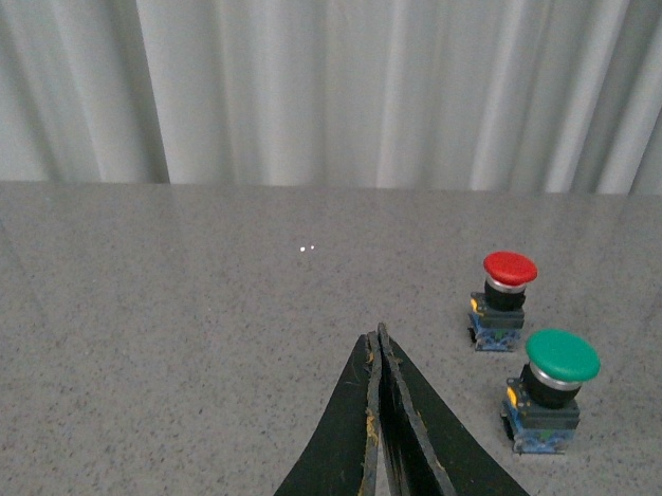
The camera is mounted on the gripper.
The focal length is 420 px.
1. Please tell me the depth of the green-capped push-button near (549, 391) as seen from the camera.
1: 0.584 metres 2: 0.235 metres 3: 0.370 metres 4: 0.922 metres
2
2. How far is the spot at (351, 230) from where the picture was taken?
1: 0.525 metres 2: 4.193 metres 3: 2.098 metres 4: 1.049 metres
1
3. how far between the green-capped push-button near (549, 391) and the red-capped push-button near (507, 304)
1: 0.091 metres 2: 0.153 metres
1
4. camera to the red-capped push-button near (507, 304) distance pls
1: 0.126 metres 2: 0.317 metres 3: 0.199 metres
2
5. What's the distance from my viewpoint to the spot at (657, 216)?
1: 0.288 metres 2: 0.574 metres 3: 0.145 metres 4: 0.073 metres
2
